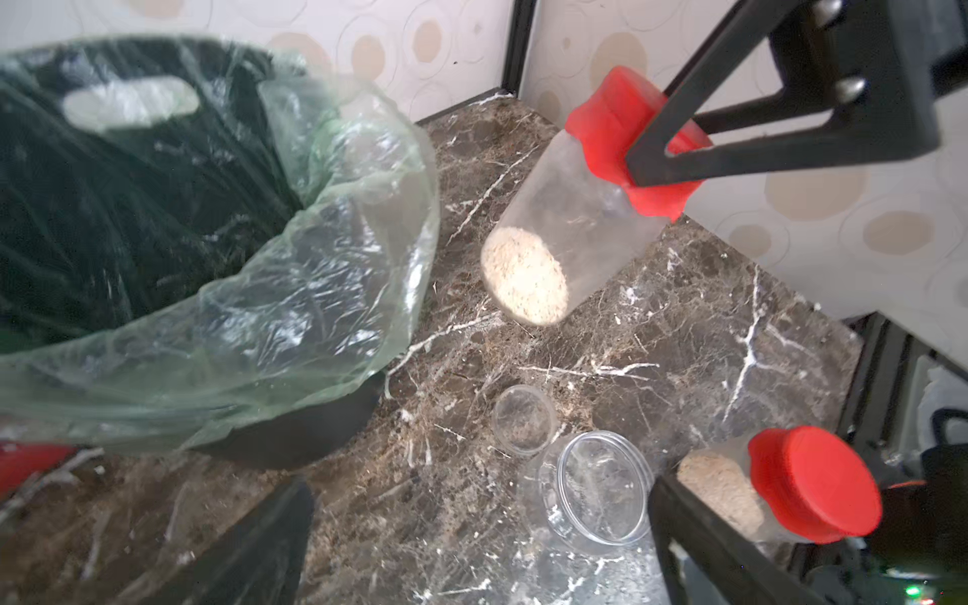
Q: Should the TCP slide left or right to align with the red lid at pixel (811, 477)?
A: right
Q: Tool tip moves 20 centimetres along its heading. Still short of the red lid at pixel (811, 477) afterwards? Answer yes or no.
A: no
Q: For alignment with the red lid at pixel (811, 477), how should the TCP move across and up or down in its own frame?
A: 22.7 centimetres right, 11.6 centimetres down
